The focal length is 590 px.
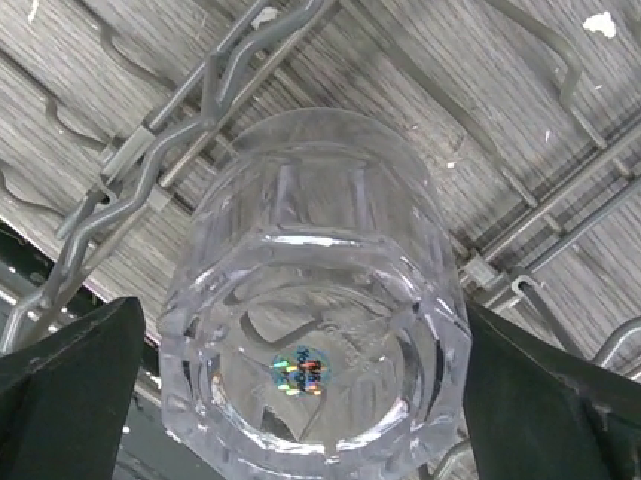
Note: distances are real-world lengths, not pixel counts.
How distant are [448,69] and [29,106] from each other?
0.449 ft

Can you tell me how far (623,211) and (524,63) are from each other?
2.64 inches

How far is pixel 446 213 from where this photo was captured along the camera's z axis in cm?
20.8

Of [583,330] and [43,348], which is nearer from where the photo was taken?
[43,348]

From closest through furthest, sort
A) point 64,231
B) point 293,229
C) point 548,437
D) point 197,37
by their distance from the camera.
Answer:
point 548,437, point 293,229, point 197,37, point 64,231

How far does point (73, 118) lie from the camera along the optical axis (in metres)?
0.189

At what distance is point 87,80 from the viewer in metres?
0.185

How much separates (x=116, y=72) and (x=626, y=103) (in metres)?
0.167

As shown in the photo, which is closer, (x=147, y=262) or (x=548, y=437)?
(x=548, y=437)

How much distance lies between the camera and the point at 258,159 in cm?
15.1

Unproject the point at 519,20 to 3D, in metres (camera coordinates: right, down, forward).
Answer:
(0.062, -0.069, 0.184)

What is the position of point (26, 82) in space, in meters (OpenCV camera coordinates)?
(-0.095, -0.051, 0.184)

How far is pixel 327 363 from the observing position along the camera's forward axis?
123mm

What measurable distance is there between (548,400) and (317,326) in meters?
0.048

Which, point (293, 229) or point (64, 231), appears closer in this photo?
point (293, 229)

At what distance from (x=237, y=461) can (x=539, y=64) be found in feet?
0.494

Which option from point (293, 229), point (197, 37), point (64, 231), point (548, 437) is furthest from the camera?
point (64, 231)

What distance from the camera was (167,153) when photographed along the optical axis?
19.4 cm

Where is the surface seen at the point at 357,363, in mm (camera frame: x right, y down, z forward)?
(8, 26, 123)

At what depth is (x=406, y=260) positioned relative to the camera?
116 mm

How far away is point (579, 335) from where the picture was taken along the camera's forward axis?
0.231 m

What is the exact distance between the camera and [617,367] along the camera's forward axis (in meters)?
0.238

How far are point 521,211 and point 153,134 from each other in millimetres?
129
